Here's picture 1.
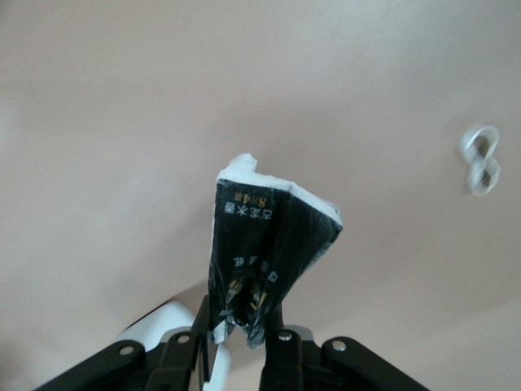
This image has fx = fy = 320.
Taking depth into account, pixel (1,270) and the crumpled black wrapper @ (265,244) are 57.9 centimetres apart.
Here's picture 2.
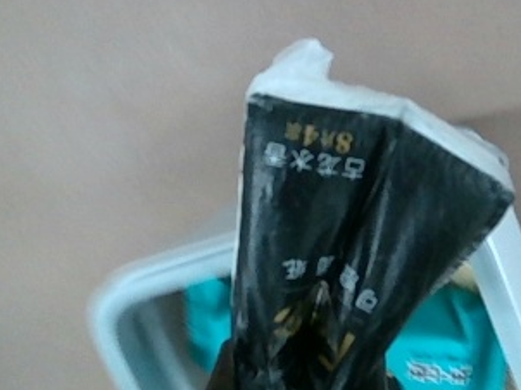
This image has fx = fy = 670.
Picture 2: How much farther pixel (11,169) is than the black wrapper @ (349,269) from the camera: 29.9 centimetres.
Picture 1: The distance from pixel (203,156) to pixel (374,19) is 23.9 centimetres.
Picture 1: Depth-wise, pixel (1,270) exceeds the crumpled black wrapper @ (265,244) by 38.4 centimetres.
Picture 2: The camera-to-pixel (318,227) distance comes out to 11.4 centimetres.
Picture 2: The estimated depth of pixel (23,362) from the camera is 46.3 centimetres.
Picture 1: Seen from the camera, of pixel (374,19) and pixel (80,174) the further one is pixel (80,174).
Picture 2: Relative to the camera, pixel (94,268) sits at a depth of 41.7 centimetres.
